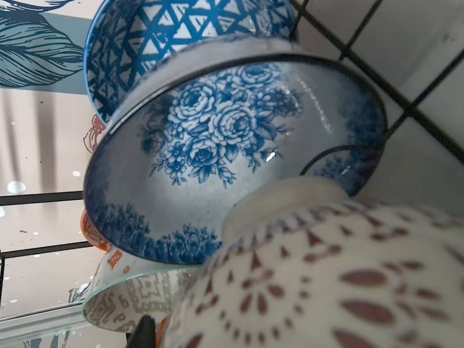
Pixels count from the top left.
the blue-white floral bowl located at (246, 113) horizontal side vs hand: right
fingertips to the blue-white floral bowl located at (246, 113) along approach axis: 3.3 inches
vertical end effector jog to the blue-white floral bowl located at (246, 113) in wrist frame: up by 1.6 inches
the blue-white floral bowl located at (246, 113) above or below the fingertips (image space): above
